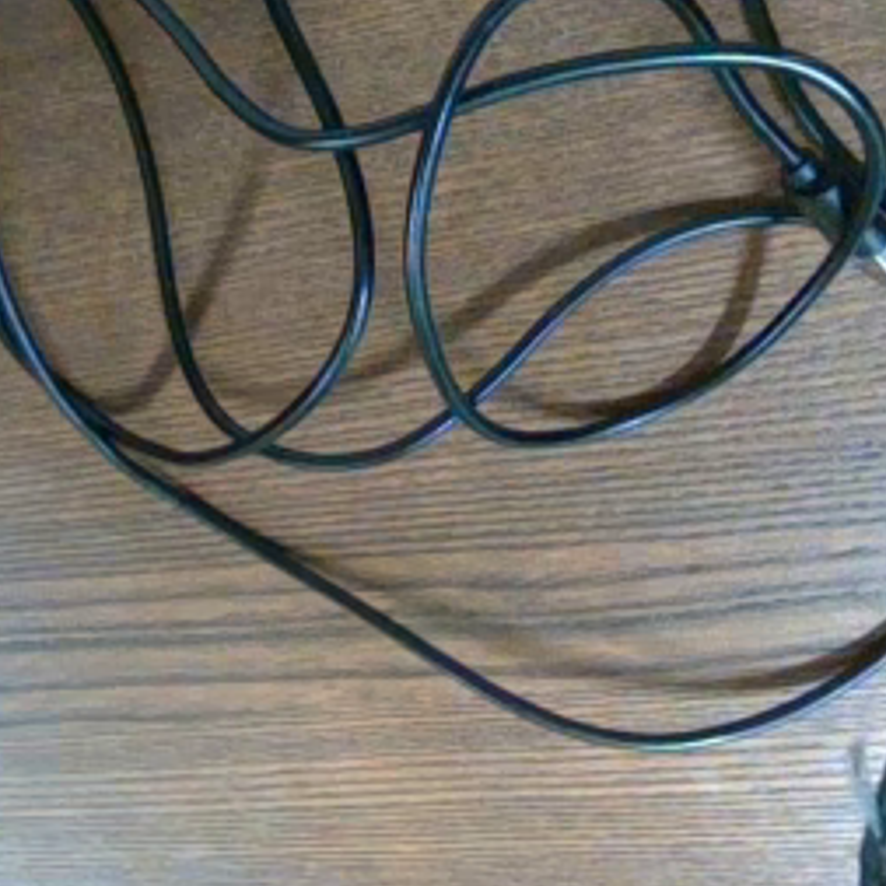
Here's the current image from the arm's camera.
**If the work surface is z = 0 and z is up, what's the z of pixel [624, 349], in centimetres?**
0.0 cm

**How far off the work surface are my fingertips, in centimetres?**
14.6 cm

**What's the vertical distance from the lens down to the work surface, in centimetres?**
22.9 cm

